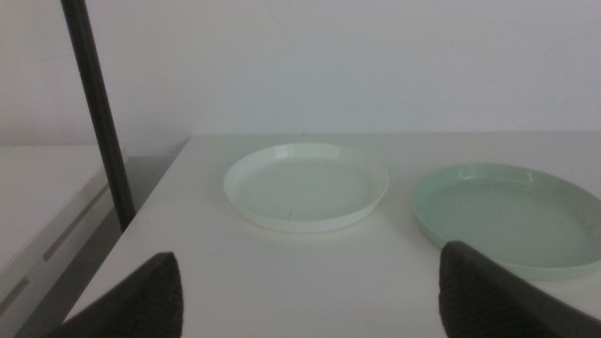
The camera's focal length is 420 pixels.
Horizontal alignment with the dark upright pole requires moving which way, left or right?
left
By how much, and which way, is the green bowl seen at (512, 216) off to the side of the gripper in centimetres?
right: 22.2
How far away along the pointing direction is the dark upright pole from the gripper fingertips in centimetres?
31.3
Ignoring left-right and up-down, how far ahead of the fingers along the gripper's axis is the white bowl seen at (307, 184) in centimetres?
38.0
